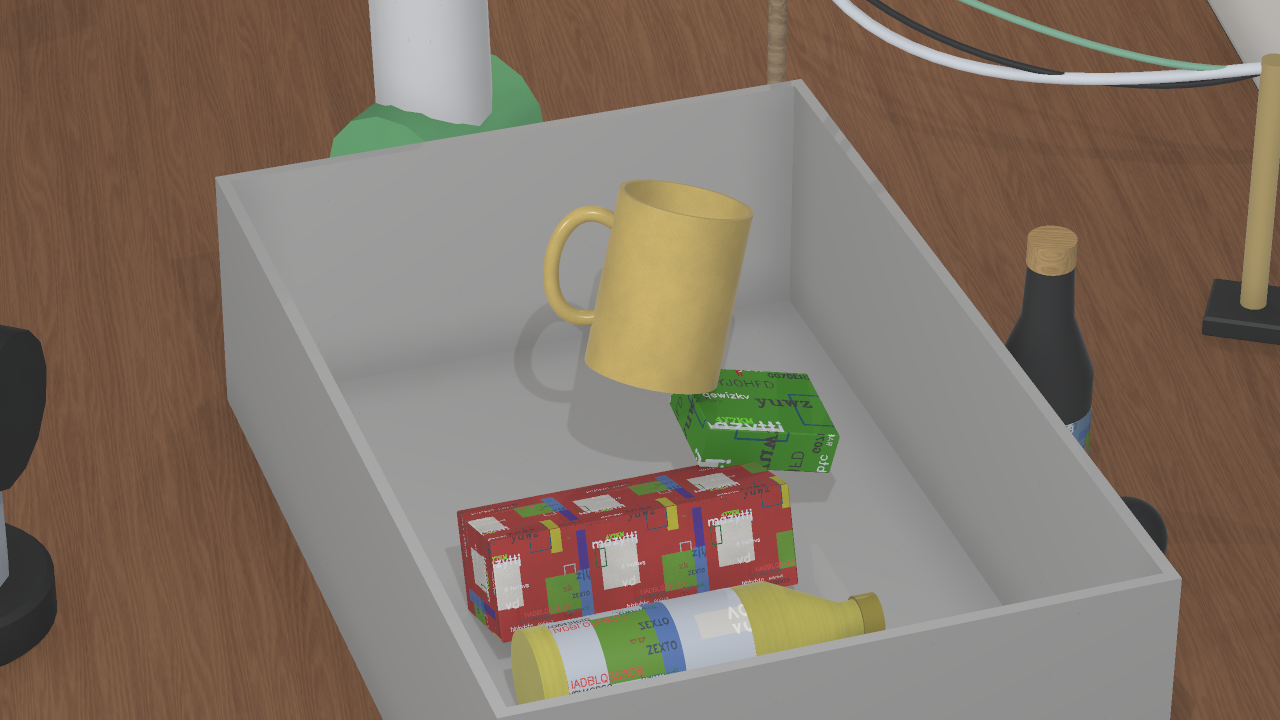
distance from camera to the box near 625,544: 2.72m
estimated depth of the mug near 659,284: 2.75m
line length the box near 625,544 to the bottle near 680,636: 0.09m
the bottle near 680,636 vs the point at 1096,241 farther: the point at 1096,241
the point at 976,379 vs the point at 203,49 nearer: the point at 976,379
